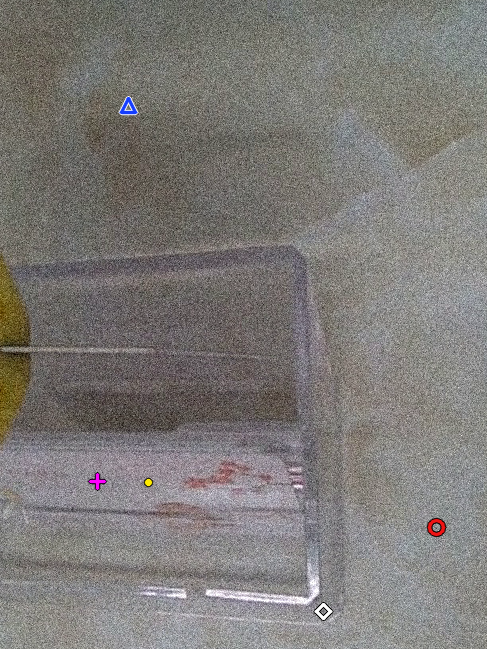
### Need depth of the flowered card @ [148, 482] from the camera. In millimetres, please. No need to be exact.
134 mm.

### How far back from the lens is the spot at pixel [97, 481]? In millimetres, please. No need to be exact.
136 mm.

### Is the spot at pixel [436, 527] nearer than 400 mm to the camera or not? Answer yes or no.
Yes.

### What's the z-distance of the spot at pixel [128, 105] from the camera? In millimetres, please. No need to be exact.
194 mm.

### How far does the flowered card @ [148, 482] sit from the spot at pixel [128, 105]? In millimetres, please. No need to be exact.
119 mm.

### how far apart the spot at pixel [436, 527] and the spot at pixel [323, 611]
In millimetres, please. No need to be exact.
37 mm.

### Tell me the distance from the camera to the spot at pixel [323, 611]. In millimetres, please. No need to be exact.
161 mm.

